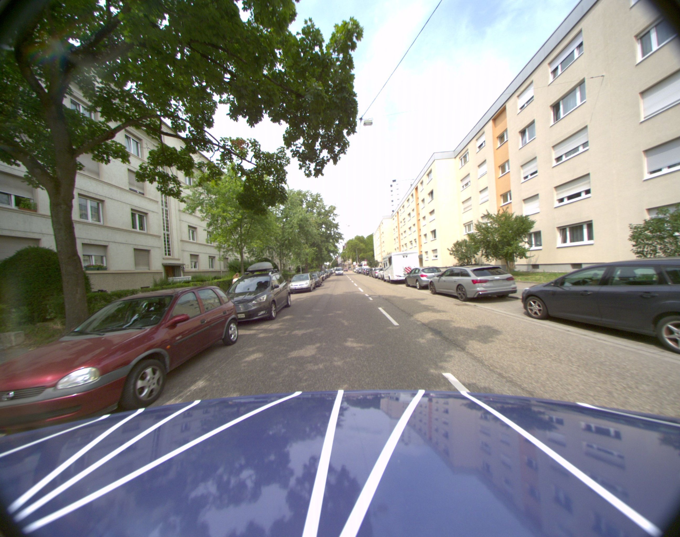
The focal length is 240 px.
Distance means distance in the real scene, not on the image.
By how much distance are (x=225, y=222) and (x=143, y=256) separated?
8.27 metres

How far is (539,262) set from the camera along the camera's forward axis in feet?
59.4

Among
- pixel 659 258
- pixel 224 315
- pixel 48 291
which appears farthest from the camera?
pixel 659 258

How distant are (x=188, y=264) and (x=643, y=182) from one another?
32889mm

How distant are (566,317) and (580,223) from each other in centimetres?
1390

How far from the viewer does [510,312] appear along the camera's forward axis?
781 centimetres

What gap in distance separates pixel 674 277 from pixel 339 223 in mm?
52555

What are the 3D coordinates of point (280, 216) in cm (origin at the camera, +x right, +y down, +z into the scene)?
(-764, -679, 2980)

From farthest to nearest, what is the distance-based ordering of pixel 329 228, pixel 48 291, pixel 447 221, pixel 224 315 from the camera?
pixel 329 228 > pixel 447 221 > pixel 48 291 > pixel 224 315

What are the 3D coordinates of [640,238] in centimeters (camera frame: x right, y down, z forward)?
(1184, -130, 946)

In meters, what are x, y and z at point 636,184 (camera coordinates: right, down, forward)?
(14.34, -4.20, 11.62)

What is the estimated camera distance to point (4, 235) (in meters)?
11.0

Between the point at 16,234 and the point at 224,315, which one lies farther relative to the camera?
the point at 16,234

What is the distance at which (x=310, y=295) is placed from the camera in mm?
16245

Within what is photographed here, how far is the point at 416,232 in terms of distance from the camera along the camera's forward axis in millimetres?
43245

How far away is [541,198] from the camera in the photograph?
17.5 meters

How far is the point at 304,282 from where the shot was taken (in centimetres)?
1816

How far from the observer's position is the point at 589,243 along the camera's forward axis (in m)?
14.3

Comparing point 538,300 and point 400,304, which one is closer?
point 538,300

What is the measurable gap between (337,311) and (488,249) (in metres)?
13.9

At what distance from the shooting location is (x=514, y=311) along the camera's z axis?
26.1ft

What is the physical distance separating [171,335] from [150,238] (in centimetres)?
2117
